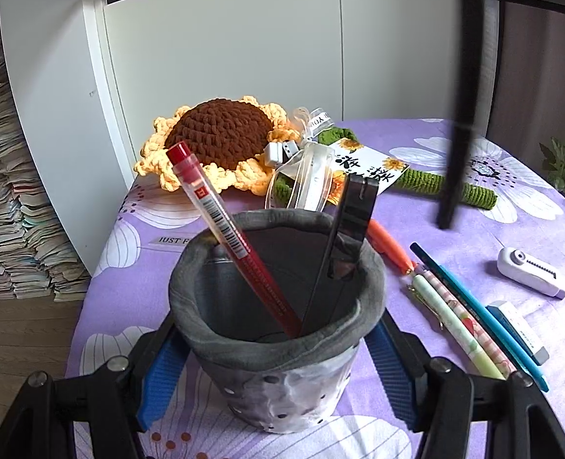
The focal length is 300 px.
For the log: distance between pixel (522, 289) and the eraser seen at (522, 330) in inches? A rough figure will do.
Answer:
About 2 inches.
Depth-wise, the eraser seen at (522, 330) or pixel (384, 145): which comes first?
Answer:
The eraser seen at (522, 330).
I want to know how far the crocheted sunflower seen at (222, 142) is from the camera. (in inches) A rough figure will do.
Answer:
About 12 inches.
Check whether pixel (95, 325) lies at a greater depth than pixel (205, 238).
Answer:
Yes.
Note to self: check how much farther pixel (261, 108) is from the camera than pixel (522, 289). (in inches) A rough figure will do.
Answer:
About 8 inches.
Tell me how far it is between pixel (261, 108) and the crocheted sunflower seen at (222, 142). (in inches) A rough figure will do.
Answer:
About 5 inches.
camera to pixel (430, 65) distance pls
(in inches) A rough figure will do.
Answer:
About 25 inches.
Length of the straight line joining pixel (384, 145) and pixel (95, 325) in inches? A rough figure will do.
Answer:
About 16 inches.
